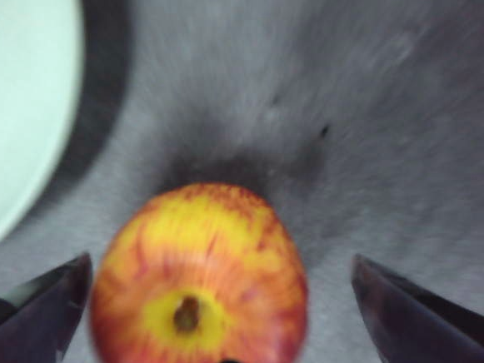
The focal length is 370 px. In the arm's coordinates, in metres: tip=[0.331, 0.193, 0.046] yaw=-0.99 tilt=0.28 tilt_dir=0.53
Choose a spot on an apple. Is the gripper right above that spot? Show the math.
Apple: pixel (198, 285)
Where the gripper would land: (223, 264)
Gap right in the image ≈ -0.008 m
Gap up in the image ≈ 0.003 m
Image right, in the arm's axes = (cos(yaw), sin(yaw)) = (cos(-0.99), sin(-0.99)) = (0.549, -0.836)
Image up, in the arm's axes = (-sin(yaw), cos(yaw)) = (0.836, 0.549)
Move = gap right * image right + gap up * image up = -0.008 * (0.549, -0.836) + 0.003 * (0.836, 0.549) = (-0.002, 0.008) m
Target = tip + move = (0.331, 0.193) + (-0.002, 0.008) = (0.329, 0.201) m
Length of the move = sqrt((-0.002)^2 + 0.008^2) = 0.008 m
Lined up (within 0.02 m)? 0.008 < 0.02, so yes
